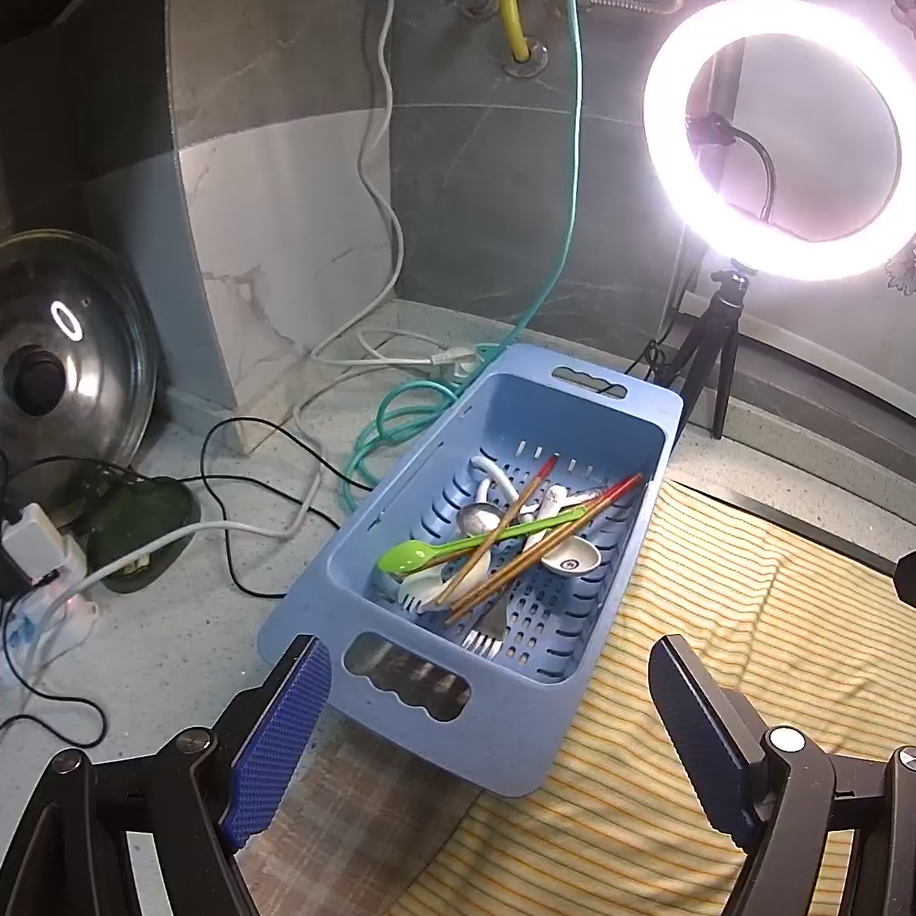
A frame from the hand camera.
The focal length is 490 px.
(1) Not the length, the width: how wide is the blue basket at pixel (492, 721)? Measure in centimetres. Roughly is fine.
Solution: around 18 cm
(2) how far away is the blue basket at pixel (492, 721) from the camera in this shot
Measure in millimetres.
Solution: around 234 mm
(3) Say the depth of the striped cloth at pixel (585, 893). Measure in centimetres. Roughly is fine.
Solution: around 20 cm
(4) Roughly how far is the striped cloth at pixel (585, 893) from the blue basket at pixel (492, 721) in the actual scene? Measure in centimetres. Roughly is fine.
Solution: around 12 cm
